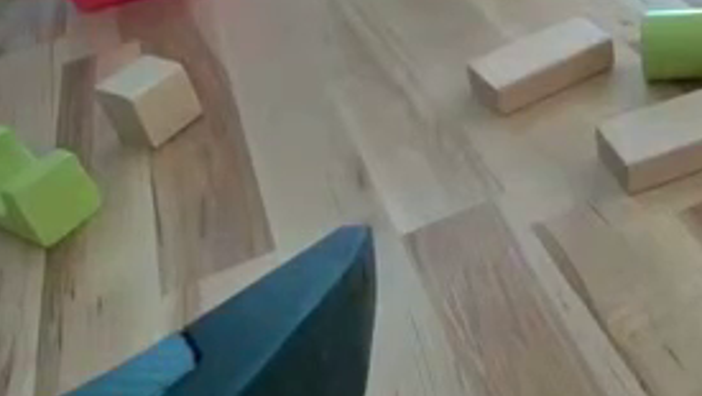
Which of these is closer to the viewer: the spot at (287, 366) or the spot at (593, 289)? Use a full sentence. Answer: Between the spot at (287, 366) and the spot at (593, 289), the one that comes first in depth is the spot at (287, 366).
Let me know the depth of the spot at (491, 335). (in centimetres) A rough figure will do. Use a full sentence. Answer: Looking through the camera, the spot at (491, 335) is about 27 cm away.
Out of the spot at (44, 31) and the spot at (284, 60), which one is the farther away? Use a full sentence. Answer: Comparing the spot at (44, 31) with the spot at (284, 60), the object at greater depth is the spot at (44, 31).
